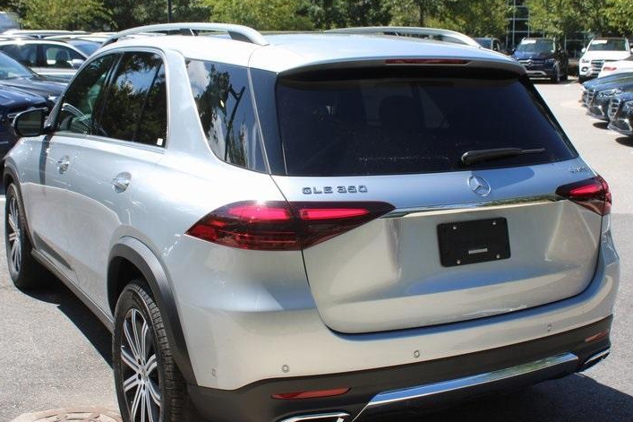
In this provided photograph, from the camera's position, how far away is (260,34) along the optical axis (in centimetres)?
370

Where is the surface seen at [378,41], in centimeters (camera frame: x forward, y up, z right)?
(372, 75, 27)

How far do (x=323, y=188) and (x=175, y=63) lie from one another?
46.8 inches

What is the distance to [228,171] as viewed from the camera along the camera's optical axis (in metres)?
3.12

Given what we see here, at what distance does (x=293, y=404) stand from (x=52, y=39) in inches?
655

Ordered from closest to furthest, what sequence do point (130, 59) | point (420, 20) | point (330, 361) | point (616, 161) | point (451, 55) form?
point (330, 361) < point (451, 55) < point (130, 59) < point (616, 161) < point (420, 20)

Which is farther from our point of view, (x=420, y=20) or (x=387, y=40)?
(x=420, y=20)

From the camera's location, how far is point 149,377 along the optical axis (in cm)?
344

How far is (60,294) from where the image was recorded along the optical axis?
6022 mm

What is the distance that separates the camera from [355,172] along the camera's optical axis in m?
3.06

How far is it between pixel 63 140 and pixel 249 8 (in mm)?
34523

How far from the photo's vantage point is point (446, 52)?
3.54 meters

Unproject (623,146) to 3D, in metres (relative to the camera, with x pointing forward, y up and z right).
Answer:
(15.42, 1.17, 5.59)

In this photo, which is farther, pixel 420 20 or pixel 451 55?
pixel 420 20

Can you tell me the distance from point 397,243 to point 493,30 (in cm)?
6029

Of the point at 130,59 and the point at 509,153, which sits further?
the point at 130,59

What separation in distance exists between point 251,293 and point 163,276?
1.53 feet

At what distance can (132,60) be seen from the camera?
4.30 metres

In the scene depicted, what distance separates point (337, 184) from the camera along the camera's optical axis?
9.83 feet

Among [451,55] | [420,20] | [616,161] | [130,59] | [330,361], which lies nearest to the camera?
[330,361]

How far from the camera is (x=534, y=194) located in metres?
3.31

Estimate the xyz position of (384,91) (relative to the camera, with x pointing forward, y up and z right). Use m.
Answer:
(3.32, 0.47, 0.27)

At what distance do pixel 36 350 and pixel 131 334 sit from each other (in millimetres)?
1615
